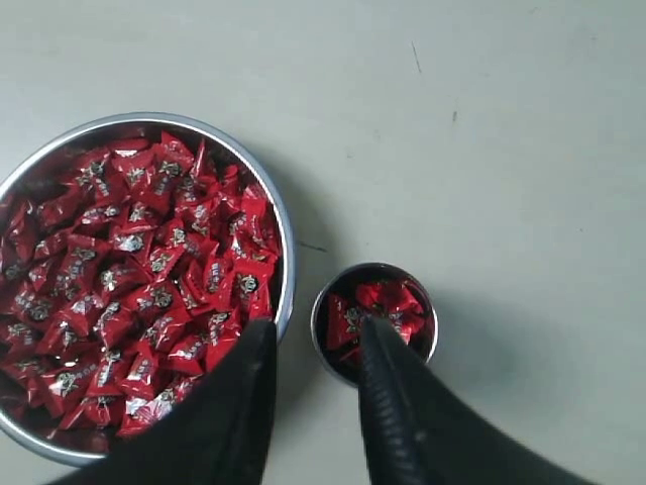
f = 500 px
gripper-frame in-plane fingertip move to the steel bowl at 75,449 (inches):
left by 5.8 and down by 6.4
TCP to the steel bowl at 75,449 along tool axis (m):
0.136
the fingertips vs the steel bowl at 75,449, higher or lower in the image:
higher
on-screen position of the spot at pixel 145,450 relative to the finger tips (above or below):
below
